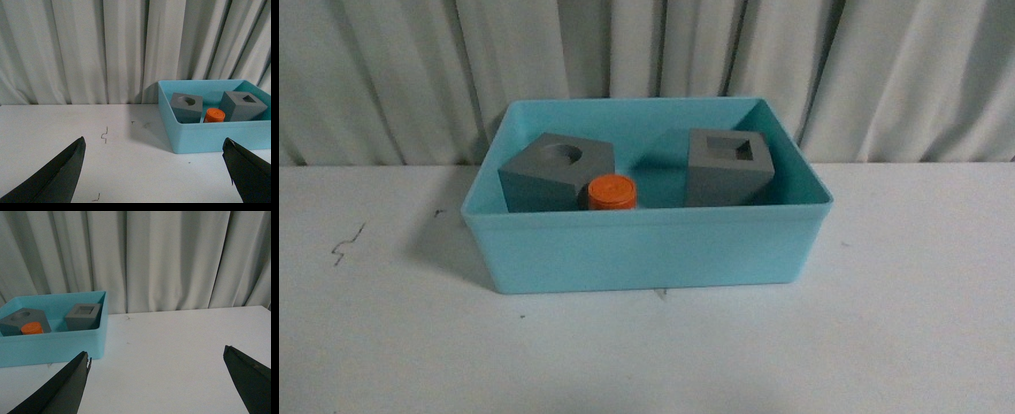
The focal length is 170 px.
Input: Estimate how far from the lens the bare white desk located at (126, 161) is.
1. 41.3 centimetres 2. 86.8 centimetres 3. 28.5 centimetres 4. 59.9 centimetres
Output: 1
Input: Estimate the distance from the camera to the spot at (166, 18).
1. 77.8 centimetres 2. 45.8 centimetres
Output: 2
Input: What's the distance from my viewpoint to the spot at (141, 181)?
1. 36.7 centimetres 2. 22.1 centimetres
Output: 1
Input: Find the distance between the spot at (143, 97) and the camera.
1. 40.6 centimetres 2. 61.8 centimetres
Output: 2
Input: Estimate depth: the spot at (189, 189).
1. 35.1 centimetres 2. 59.9 centimetres
Output: 1
Input: Based on this photo, what's the distance between the spot at (166, 18) and the bare white desk located at (126, 161)?
1. 39.0 centimetres 2. 20.0 centimetres 3. 10.3 centimetres
Output: 1
Input: How far off is the spot at (188, 104) from whoever took this picture?
1. 27.0 centimetres 2. 48.7 centimetres
Output: 2
